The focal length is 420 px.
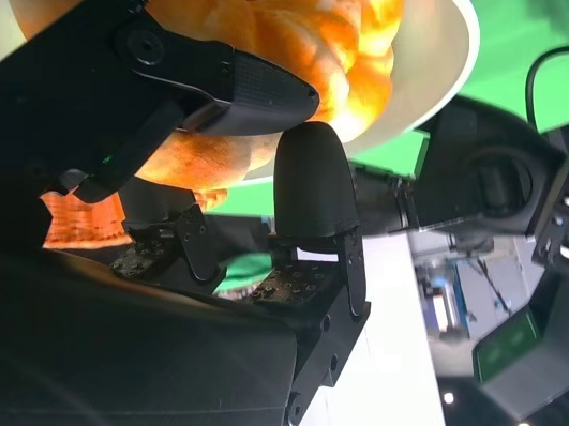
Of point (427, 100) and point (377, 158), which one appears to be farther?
point (377, 158)

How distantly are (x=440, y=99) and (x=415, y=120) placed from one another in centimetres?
2.2

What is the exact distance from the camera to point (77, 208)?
0.413m

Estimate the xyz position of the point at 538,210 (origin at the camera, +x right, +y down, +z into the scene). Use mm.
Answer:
(136, -1, 215)

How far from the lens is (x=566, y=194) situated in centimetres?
20.3

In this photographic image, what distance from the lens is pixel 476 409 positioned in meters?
3.637

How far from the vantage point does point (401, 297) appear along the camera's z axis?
7.263 feet

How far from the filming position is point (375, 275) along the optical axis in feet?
7.620

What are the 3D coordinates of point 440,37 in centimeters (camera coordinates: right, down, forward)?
(6.6, -7.4, 17.3)

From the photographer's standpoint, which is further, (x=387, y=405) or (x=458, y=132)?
(x=387, y=405)

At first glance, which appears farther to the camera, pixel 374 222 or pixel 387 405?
pixel 387 405

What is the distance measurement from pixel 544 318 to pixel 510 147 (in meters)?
0.097

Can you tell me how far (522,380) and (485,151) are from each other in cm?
13.0

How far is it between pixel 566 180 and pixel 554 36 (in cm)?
18.9

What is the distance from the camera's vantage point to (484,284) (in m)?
3.235

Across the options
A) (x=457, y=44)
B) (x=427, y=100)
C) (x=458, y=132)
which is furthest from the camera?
(x=458, y=132)

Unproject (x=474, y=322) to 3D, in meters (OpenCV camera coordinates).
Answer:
(1.543, 0.894, 3.290)

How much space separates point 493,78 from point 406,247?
1938mm

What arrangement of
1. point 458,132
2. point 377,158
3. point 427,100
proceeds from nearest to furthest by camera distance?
point 427,100, point 458,132, point 377,158

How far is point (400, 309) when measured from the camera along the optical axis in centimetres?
221.2

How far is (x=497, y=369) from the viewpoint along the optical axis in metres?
0.232

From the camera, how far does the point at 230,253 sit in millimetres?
1145

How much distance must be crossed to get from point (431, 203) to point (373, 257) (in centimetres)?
217.0
